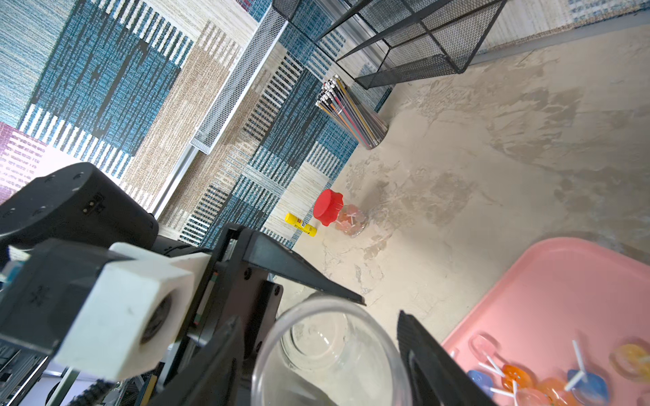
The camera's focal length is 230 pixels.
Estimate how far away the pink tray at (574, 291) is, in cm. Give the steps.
Real size ≈ 12.3 cm
Opposite edges: (543, 378), (575, 238)
Size in pixels = √((575 - 543)² + (378 - 238)²) = 144 px
Depth = focal length · real size / size in pixels = 230 · 12.3 / 144 = 19.6 cm
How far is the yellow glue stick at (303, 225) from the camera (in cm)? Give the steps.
Real size ≈ 9.8 cm
Opposite edges: (286, 216), (316, 233)
Size in pixels = √((316 - 286)² + (233 - 216)²) = 34 px
Depth = focal length · real size / size in pixels = 230 · 9.8 / 34 = 66.3 cm
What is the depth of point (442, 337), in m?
0.277
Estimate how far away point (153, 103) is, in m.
0.595
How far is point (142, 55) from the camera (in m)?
0.559
